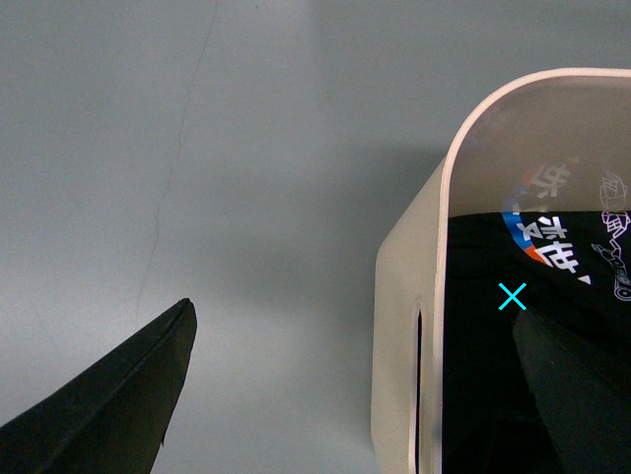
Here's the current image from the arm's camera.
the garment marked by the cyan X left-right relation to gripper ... right
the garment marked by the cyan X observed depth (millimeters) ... 315
